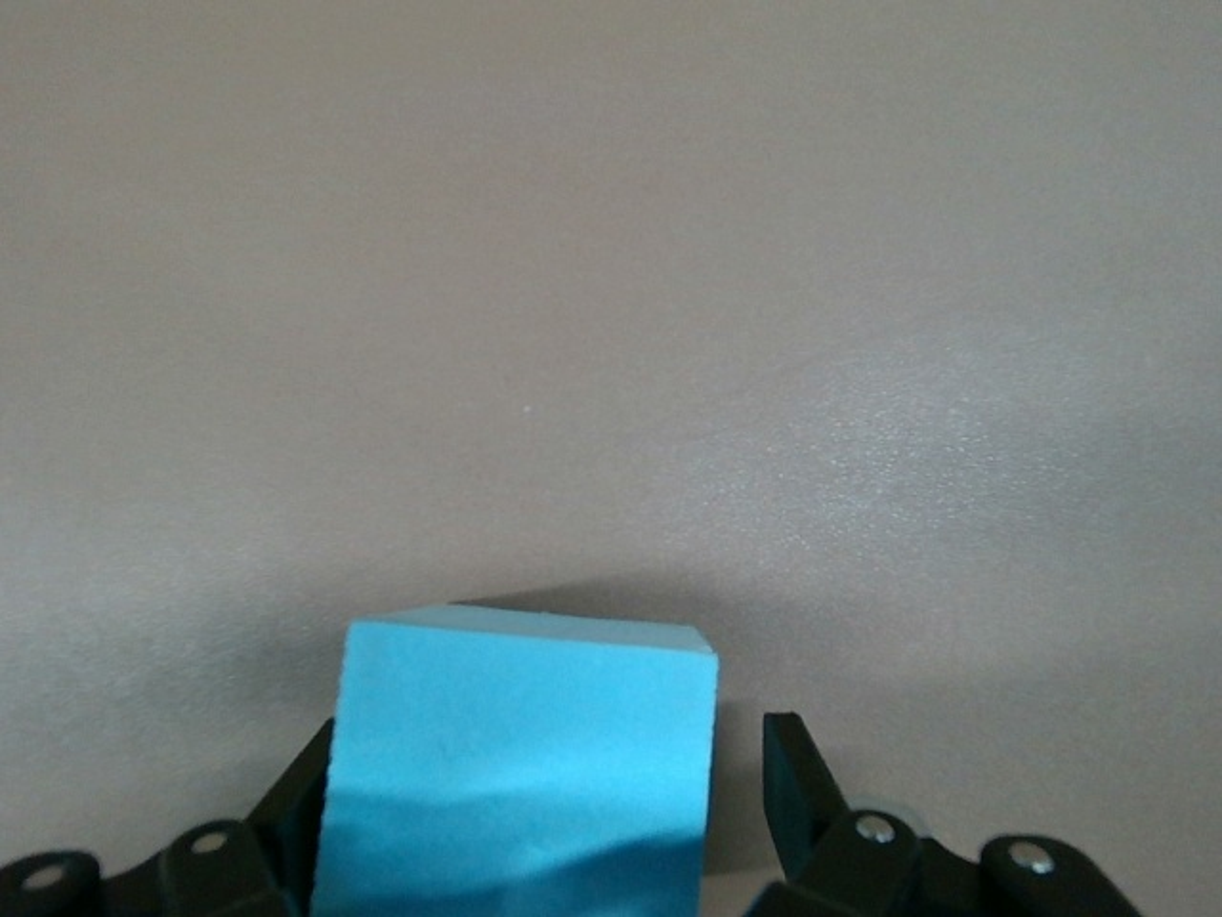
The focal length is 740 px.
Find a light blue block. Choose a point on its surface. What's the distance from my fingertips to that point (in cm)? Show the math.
Where the fingertips would meet: pixel (566, 730), depth ≈ 16.4 cm
Light blue block: pixel (524, 755), depth ≈ 11.3 cm
Ahead = object depth - fingertip depth = 11.3 - 16.4 = -5.1 cm
Right of the fingertips ≈ -0.3 cm
Down from the fingertips ≈ -1.5 cm
Total distance = √(ahead² + right² + down²) = √((-5.1)² + (-0.3)² + (-1.5)²) = 5.3 cm
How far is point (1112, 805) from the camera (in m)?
0.171
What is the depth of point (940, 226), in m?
0.191
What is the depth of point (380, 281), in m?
0.194
